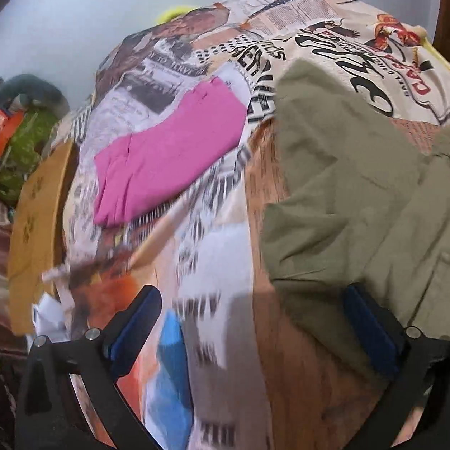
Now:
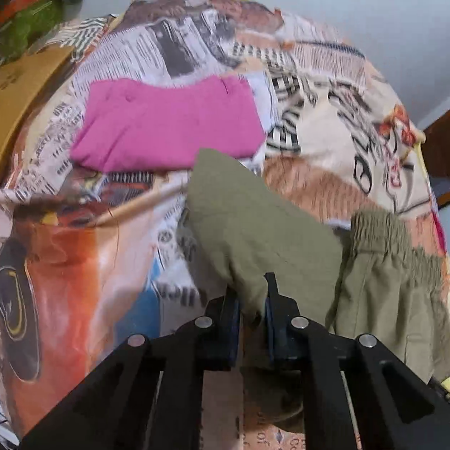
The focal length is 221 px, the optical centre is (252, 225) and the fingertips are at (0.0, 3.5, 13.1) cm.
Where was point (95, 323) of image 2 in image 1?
[145, 357]
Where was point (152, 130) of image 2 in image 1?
[151, 168]
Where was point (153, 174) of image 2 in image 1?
[168, 203]
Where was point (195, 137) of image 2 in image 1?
[188, 153]
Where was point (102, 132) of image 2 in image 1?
[113, 191]
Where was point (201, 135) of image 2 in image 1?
[193, 149]
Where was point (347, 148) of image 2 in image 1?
[338, 76]
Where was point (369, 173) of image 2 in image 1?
[380, 91]
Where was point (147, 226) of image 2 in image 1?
[173, 252]
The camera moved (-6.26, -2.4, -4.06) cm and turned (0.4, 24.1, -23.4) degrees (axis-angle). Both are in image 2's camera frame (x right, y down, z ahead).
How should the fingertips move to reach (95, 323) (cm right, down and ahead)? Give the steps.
Same point in image 1: (145, 357)
Lens distortion: too large to triangulate
Depth ≈ 14.1 cm
Right of the camera ≈ -13.6 cm
Down from the camera ≈ 8.5 cm
From the fingertips = (right, down, depth) - fingertips = (-13.6, 8.5, 14.1) - (0.0, 3.5, 13.1) = (-13.6, 5.0, 1.0) cm
Between the fingers? no
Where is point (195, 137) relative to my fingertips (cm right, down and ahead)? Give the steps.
Same point in image 1: (188, 153)
Lens distortion: small
With the camera's turn undone = (188, 153) rotated by (-0.4, -24.1, 23.4) degrees = (115, 95)
Parallax in x = 115 - 195 = -80 px
Pixels from centre = 115 - 252 = -137 px
Depth = (focal length · move right - pixels from centre · move ahead) / parallax = (221 · (-6.26) - (-137) · (-4.06)) / (-80) = (-1383.46 - 556.22) / (-80) = -1939.68 / (-80) = 24.2 cm
Right of the camera ≈ -6.8 cm
Down from the camera ≈ -10.5 cm
From the fingertips = (right, down, depth) - fingertips = (-6.8, -10.5, 24.2) - (0.0, 3.5, 13.1) = (-6.8, -14.0, 11.1) cm
Between the fingers? no
